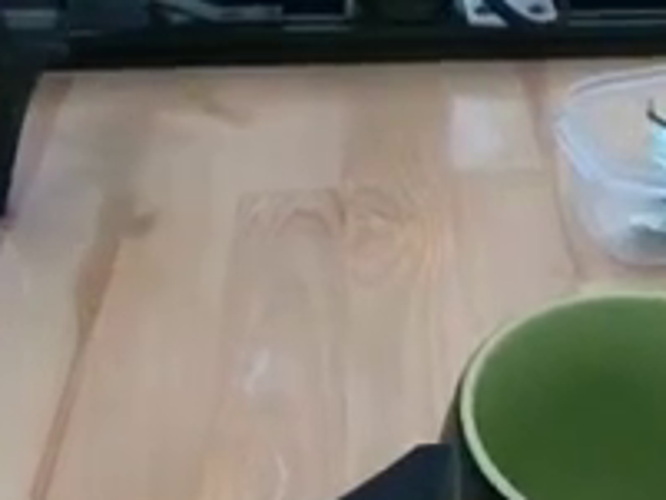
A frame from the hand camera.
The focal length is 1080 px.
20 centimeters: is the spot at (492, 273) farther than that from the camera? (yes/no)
Yes
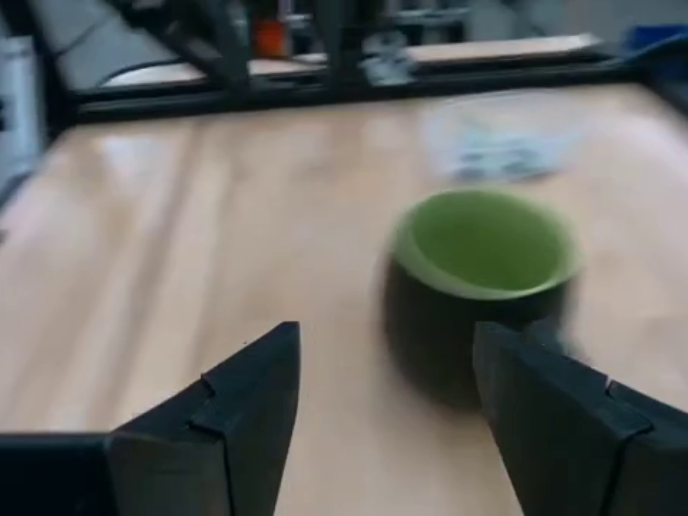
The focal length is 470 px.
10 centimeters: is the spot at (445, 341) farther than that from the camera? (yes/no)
Yes
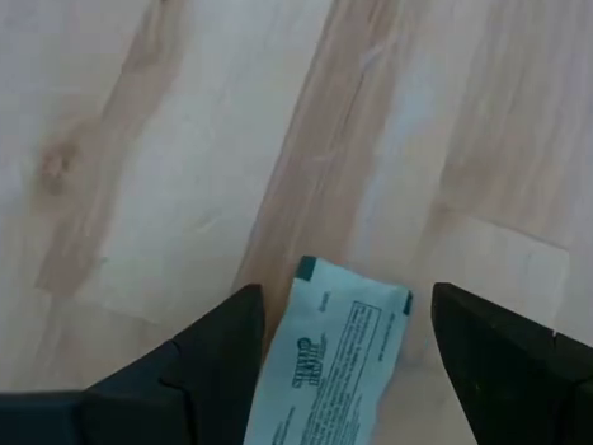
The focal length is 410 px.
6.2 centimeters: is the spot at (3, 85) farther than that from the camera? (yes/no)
Yes
